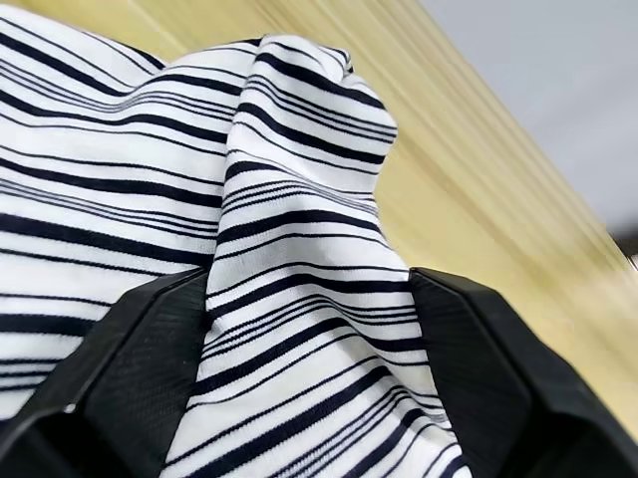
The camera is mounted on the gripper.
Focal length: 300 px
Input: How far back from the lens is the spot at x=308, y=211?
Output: approximately 3.6 inches
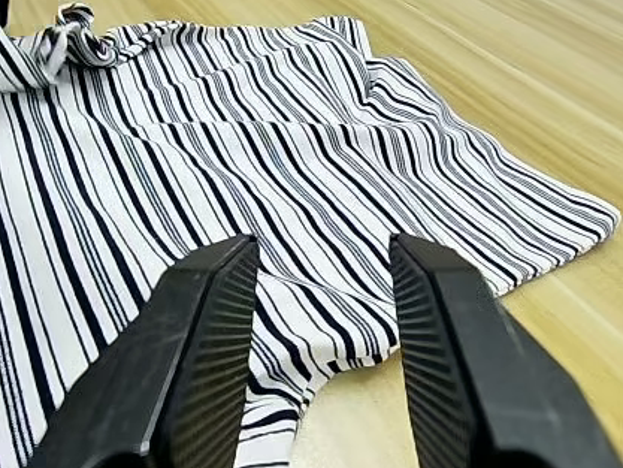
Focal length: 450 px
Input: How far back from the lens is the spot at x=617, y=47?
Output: approximately 21.5 inches
